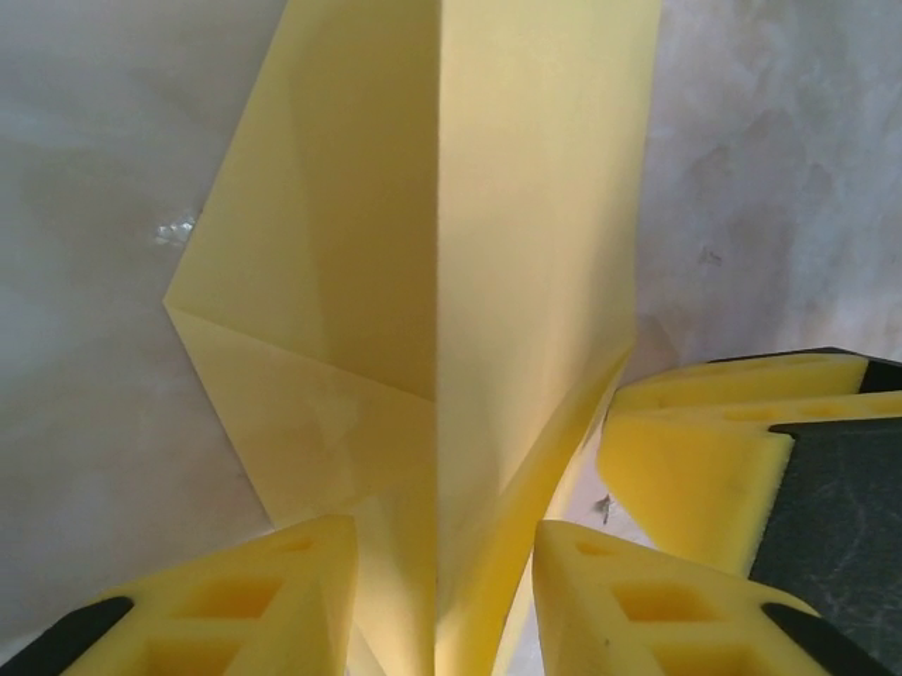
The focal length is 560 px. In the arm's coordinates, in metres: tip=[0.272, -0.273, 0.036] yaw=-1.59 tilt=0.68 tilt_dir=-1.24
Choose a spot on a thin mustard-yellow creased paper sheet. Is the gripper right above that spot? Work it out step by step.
Thin mustard-yellow creased paper sheet: pixel (399, 299)
Going straight down, the gripper lands at: (399, 508)
Error right in the image ≈ 0.003 m
Error up in the image ≈ 0.039 m
Image right, in the arm's axes = (cos(yaw), sin(yaw)) = (cos(-1.59), sin(-1.59)) = (-0.019, -1.000)
Image up, in the arm's axes = (-sin(yaw), cos(yaw)) = (1.000, -0.019)
Move = error right · image right + error up · image up = 0.003 · (-0.019, -1.000) + 0.039 · (1.000, -0.019) = (0.039, -0.004) m
New position = tip + move = (0.272, -0.273) + (0.039, -0.004) = (0.311, -0.277) m
Length of the move = √(0.039² + (-0.004)²) = 0.039 m
Lined up (within 0.02 m)? 0.039 ≥ 0.02, so no
